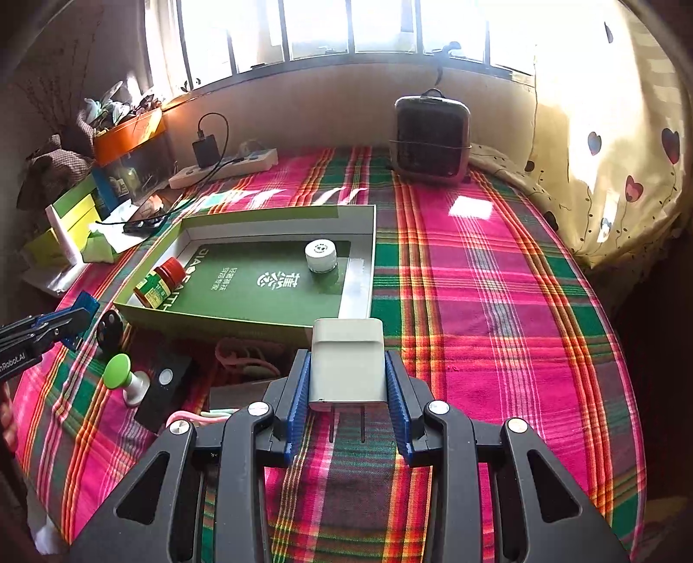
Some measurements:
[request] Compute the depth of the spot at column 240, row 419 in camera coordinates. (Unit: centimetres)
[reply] 7 cm.
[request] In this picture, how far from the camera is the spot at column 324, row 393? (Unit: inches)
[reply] 4 in.
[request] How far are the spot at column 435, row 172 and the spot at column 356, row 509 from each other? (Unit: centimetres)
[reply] 40 cm.
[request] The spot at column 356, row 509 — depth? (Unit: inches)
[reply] 4 in.
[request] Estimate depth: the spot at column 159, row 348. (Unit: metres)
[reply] 0.19 m.
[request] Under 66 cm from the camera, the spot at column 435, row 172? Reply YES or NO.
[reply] YES.
